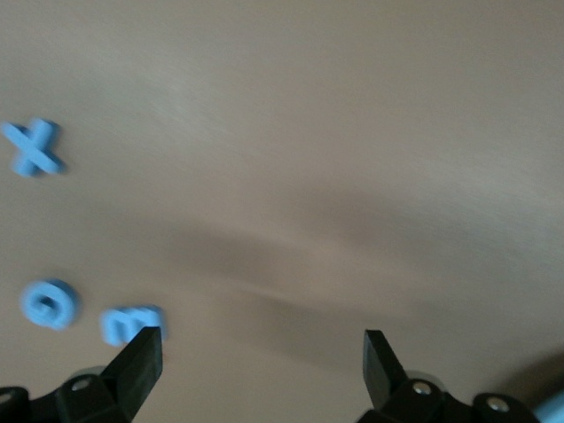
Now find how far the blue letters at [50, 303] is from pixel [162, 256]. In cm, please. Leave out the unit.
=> 8.5
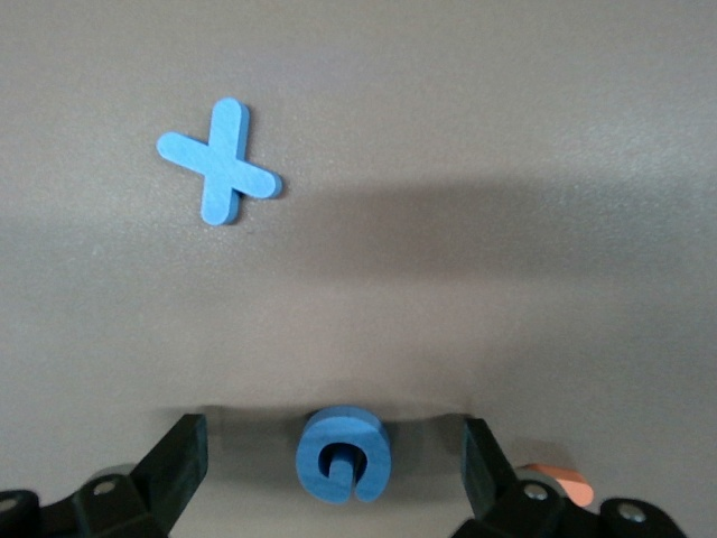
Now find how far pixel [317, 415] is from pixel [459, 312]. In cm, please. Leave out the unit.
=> 5.9
